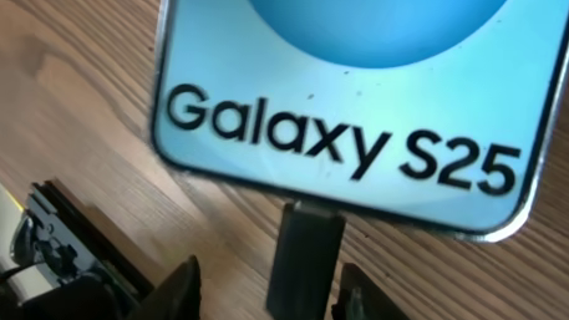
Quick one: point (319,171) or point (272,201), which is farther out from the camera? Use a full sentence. Depth comparison of point (272,201) and point (319,171): the farther is point (272,201).
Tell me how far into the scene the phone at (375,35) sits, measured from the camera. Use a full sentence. The camera is separated from the phone at (375,35) by 68 millimeters.
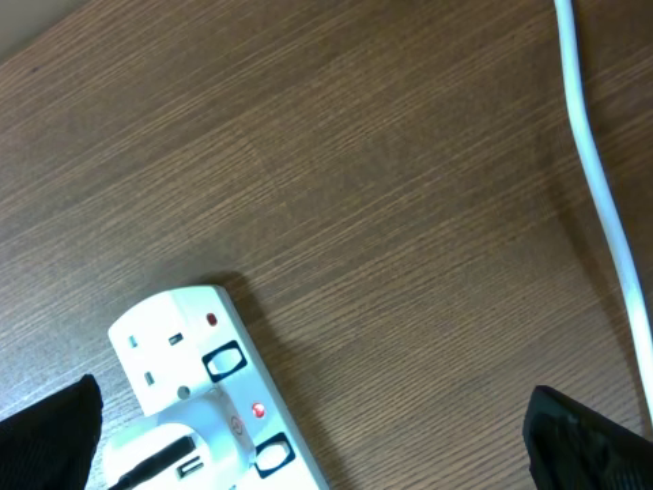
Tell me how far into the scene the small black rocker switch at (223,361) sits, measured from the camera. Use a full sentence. The camera is separated from the small black rocker switch at (223,361) by 232 millimeters.
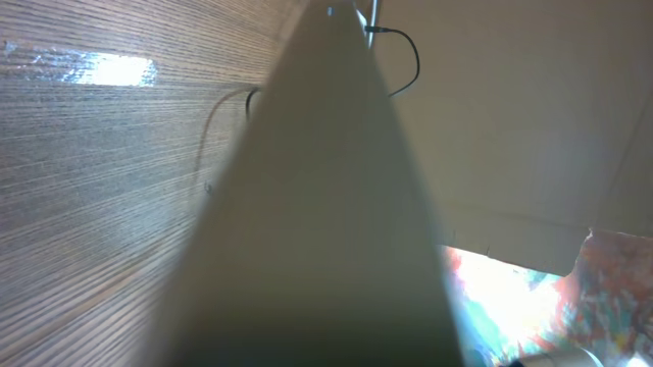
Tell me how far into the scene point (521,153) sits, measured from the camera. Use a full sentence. The camera is separated from point (521,153) by 813 millimeters.
